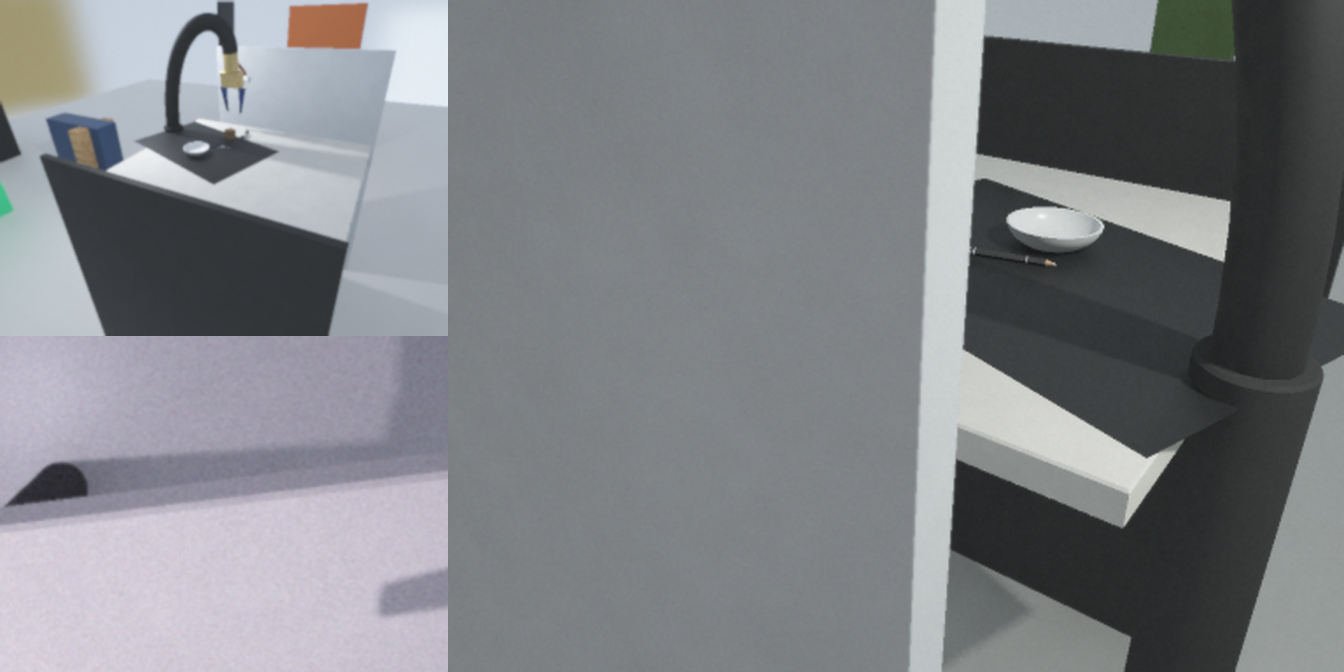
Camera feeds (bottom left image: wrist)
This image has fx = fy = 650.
* **distance from camera to the spot at pixel 126,521:** 20.2cm.
* **range to the spot at pixel 363,595:** 21.2cm.
* **real distance the spot at pixel 269,354 to the spot at pixel 98,500:** 90.6cm.
* **direct distance the spot at pixel 126,521–the spot at pixel 363,595:** 7.9cm.
* **the spot at pixel 215,428 distance from the spot at pixel 403,482:** 92.0cm.
